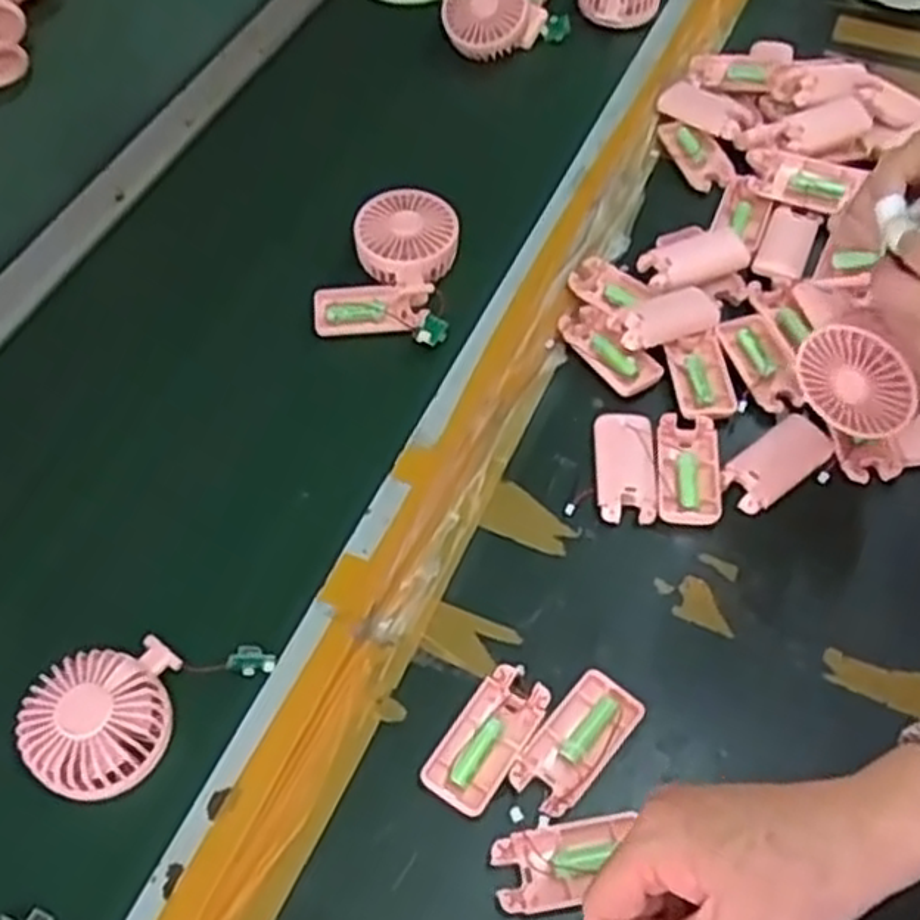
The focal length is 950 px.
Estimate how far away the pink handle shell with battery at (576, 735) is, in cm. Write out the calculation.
Opposite edges: (629, 693), (539, 811)
Actual span ≈ 9.6 cm
Apparent span = √((629 - 539)² + (811 - 693)²) = 148 px
Depth = focal length × actual span / apparent span = 950 × 9.6 / 148 = 61.6 cm
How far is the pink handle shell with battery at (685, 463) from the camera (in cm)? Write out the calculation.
Opposite edges: (674, 413), (678, 525)
Actual span ≈ 8.7 cm
Apparent span = √((678 - 674)² + (525 - 413)²) = 112 px
Depth = focal length × actual span / apparent span = 950 × 8.7 / 112 = 73.8 cm
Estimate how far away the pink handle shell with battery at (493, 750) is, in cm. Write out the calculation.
Opposite edges: (523, 666), (435, 795)
Actual span ≈ 10.1 cm
Apparent span = √((523 - 435)² + (795 - 666)²) = 156 px
Depth = focal length × actual span / apparent span = 950 × 10.1 / 156 = 61.5 cm
